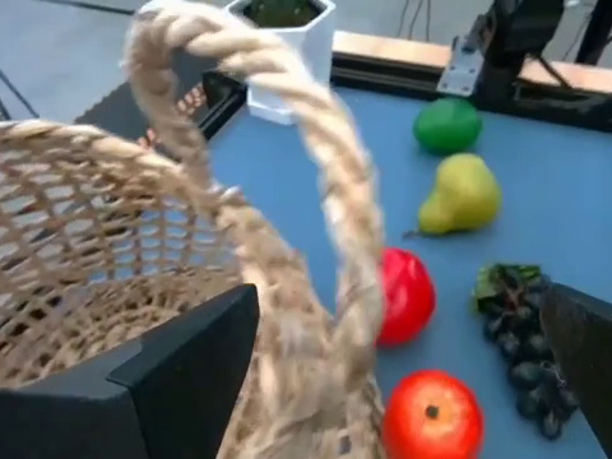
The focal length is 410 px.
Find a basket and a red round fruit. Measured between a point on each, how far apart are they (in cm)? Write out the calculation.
Basket: at (91, 279), depth ≈ 38.5 cm
Red round fruit: at (434, 416), depth ≈ 27.6 cm
Offset across the image ≈ 31.3 cm
Depth offset = 38.5 - 27.6 = 10.9 cm
Distance = sqrt(offset across the image^2 + depth offset^2) = sqrt(31.3^2 + 10.9^2) = 33.1 cm
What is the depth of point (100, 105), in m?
2.160
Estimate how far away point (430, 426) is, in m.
0.273
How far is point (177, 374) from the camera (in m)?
0.069
